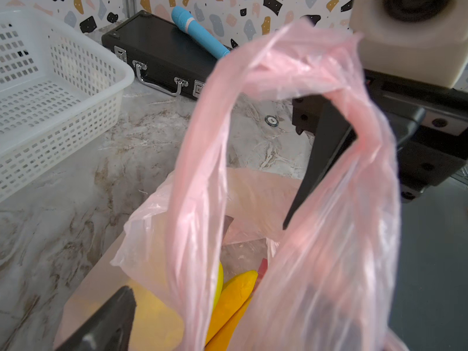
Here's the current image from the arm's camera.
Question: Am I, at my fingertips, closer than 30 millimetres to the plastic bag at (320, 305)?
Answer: nope

